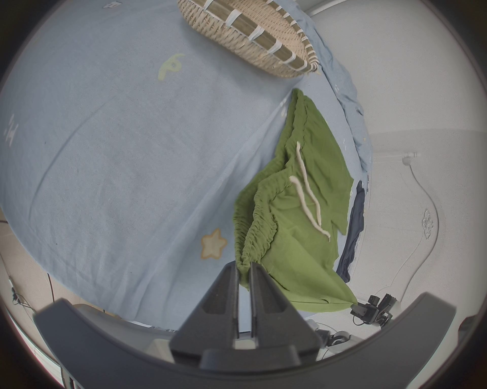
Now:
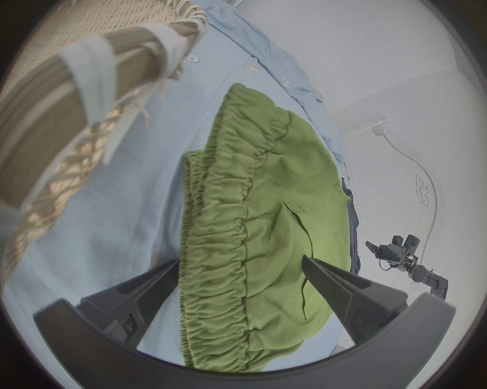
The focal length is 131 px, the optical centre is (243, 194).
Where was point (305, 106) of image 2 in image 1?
[346, 109]
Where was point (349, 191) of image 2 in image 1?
[362, 191]
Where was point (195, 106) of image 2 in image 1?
[294, 79]
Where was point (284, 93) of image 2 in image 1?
[333, 94]
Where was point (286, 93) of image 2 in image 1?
[334, 96]
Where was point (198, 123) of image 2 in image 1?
[295, 84]
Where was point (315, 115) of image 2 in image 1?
[352, 120]
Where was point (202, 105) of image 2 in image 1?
[296, 79]
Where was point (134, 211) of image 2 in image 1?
[280, 91]
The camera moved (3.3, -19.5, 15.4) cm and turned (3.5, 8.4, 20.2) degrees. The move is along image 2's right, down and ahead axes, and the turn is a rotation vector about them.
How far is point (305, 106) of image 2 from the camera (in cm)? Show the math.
Same point in image 1: (346, 109)
Lens distortion: too large to triangulate
Estimated depth ≈ 41.0 cm
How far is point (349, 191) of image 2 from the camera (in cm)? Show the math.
Same point in image 1: (362, 191)
Lens distortion: too large to triangulate
Estimated depth ≈ 53.5 cm
